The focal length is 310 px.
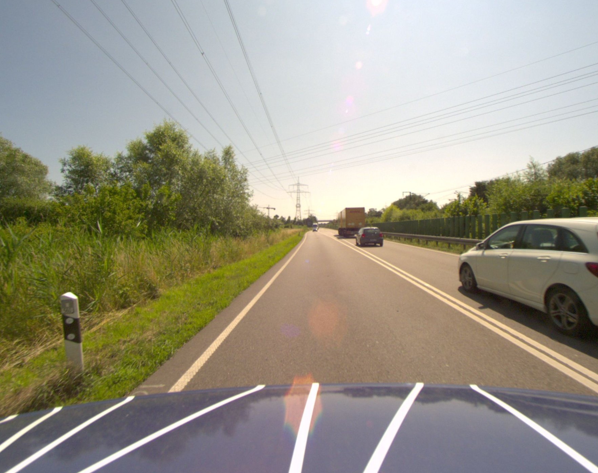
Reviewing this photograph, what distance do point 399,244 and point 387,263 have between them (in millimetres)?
12894

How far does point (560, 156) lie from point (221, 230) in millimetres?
72124

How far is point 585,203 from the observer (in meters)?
11.6

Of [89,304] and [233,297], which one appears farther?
[233,297]

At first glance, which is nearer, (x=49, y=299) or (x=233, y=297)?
(x=49, y=299)

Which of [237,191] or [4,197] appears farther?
[4,197]

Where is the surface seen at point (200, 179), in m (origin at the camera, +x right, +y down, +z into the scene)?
(-5.48, -3.19, 17.50)

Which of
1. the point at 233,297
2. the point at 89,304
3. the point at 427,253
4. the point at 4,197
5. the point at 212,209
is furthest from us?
the point at 4,197

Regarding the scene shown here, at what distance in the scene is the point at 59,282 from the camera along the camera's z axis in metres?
5.39

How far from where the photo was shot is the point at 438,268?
434 inches

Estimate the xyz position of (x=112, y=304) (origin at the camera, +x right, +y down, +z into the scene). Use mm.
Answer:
(-3557, 1307, 6148)

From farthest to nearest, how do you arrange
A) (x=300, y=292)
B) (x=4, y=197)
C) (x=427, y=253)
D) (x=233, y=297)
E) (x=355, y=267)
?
(x=4, y=197)
(x=427, y=253)
(x=355, y=267)
(x=300, y=292)
(x=233, y=297)

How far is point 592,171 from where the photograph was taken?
2006 inches

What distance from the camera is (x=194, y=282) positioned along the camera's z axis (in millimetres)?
9824

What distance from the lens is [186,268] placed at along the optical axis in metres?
9.17

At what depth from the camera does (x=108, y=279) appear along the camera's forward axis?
6.06 meters

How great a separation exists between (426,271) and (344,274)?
2.91m

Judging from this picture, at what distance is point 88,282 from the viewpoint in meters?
5.64

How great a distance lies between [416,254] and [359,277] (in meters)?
7.99

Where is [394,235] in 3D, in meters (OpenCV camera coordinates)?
(9.90, -0.07, 31.14)

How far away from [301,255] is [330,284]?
9099 mm

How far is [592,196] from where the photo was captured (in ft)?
37.3

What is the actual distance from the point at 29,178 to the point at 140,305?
4009 centimetres
